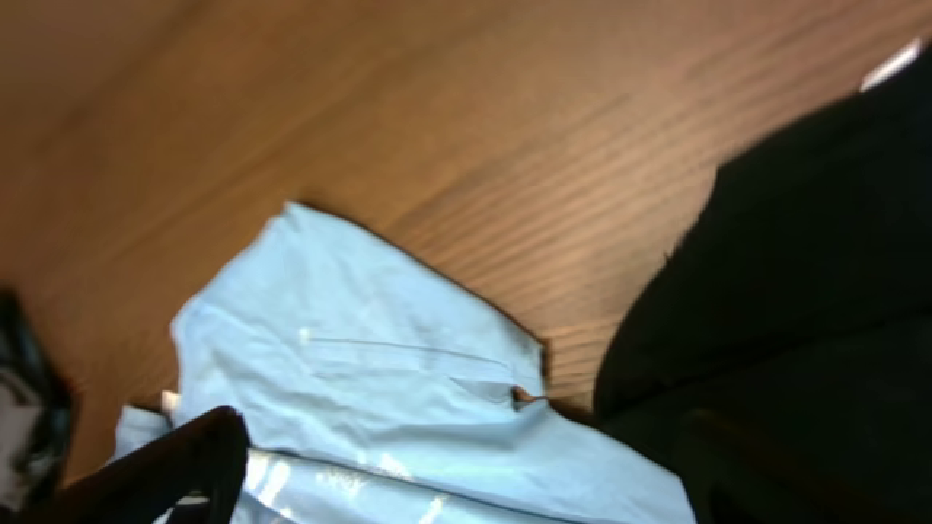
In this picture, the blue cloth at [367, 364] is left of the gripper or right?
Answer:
left
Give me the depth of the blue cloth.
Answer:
36.6 cm
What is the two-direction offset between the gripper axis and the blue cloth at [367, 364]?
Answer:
7.4 cm left, 15.4 cm down
